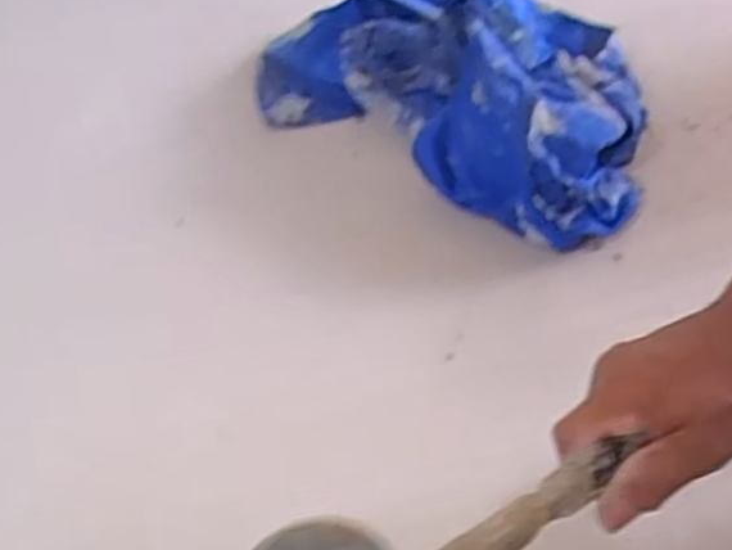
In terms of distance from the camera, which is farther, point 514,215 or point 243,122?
point 243,122

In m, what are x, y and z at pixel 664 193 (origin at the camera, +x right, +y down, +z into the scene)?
(0.229, -0.063, 0.656)

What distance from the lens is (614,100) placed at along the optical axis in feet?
2.101

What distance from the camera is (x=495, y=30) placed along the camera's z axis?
67.3 centimetres

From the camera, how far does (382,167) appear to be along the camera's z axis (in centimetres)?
71.5

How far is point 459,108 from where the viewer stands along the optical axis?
25.44 inches

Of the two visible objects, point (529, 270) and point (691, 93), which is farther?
point (691, 93)

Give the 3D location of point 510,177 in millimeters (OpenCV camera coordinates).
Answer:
(104, -70, 619)

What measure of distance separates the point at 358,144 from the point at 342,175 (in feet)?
0.101

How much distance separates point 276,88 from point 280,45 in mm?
41

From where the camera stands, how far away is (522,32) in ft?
2.249

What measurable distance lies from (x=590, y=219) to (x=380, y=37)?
24.6 cm

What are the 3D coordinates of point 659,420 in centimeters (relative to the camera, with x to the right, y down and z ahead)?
(12.8, 6.4, 37.2)

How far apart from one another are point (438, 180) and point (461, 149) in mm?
28

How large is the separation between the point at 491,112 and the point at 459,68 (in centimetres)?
7.9

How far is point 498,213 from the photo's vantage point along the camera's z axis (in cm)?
62.5

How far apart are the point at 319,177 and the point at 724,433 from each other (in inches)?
16.90

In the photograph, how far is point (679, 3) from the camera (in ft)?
2.964

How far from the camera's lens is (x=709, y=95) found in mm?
730

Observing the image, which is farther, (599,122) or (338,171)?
(338,171)

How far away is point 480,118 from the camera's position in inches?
24.92
